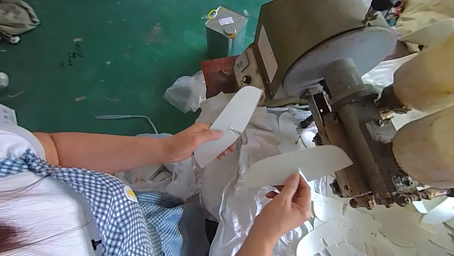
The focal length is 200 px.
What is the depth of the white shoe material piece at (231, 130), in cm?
41.1
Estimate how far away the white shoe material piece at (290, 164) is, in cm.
38.3
